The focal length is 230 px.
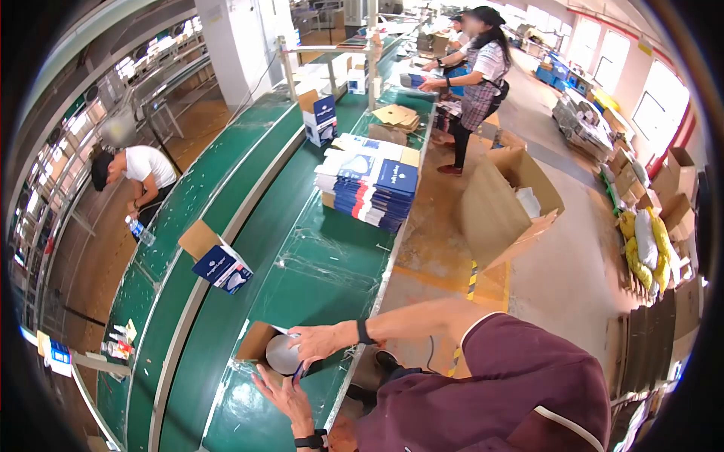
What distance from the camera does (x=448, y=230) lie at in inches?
68.84

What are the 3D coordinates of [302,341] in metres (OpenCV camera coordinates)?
(-0.135, 0.275, 0.476)

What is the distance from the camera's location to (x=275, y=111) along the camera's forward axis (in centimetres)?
137.0

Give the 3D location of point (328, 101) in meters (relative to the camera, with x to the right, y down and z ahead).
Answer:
(-0.151, -0.581, 0.992)

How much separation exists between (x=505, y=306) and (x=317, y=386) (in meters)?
1.546

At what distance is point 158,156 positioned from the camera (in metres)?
1.055

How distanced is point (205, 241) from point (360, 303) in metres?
0.553

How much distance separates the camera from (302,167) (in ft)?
3.632

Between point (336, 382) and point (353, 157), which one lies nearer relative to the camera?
point (336, 382)

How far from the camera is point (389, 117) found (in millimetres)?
1166

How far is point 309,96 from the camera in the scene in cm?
100.2

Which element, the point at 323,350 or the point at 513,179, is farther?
the point at 513,179

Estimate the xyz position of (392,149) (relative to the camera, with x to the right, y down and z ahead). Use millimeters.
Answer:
(126, -283, 858)

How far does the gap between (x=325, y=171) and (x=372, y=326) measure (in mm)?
560

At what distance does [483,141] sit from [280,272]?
2599mm

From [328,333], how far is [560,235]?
2124mm

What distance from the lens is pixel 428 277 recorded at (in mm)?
1516

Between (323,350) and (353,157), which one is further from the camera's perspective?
(353,157)

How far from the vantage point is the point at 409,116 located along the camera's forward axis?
118.3 centimetres

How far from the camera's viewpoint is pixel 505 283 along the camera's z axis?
1.535 metres

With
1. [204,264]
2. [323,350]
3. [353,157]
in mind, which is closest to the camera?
[323,350]

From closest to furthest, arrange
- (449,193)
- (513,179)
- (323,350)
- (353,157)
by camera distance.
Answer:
(323,350) < (353,157) < (513,179) < (449,193)

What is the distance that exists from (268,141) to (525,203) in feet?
5.864
